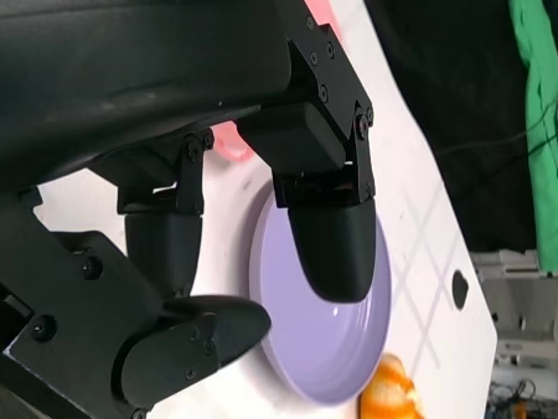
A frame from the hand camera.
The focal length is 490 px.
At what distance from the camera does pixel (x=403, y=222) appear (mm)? It's roughly 586 mm from the lens.
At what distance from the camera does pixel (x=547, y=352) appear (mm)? It's roughly 1295 mm from the lens.
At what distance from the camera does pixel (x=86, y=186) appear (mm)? It's roughly 266 mm from the lens.
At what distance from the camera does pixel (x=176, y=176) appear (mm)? It's roughly 145 mm from the lens.
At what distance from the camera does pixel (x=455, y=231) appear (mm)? It's roughly 727 mm from the lens.
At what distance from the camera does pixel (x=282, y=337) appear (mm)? It's roughly 374 mm from the lens.
